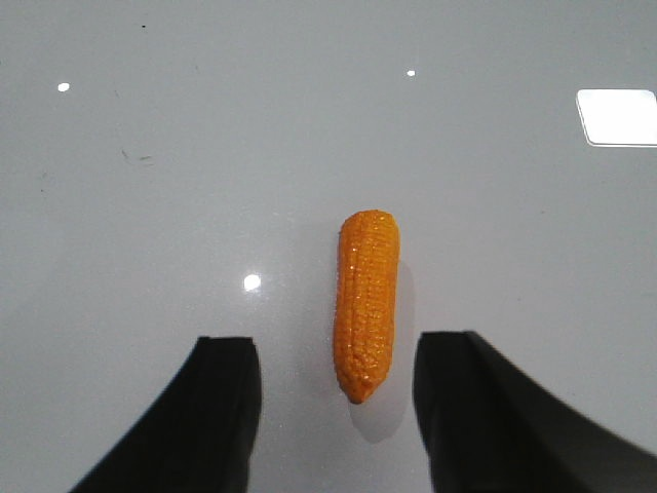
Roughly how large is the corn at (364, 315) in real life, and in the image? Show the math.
True size ~ 13.3 cm
Edges: (359, 403), (371, 210)
Size in pixels = sqrt((371 - 359)**2 + (403 - 210)**2) = 193 px
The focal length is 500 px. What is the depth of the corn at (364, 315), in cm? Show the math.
Distance from the camera = focal length * true size / size in pixels = 500 * 13.3 / 193 = 34.5 cm
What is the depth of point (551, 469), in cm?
7.2
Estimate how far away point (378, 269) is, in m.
0.337
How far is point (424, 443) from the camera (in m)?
0.105
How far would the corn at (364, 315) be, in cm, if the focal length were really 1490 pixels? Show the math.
Distance from the camera = focal length * true size / size in pixels = 1490 * 13.3 / 193 = 102.7 cm
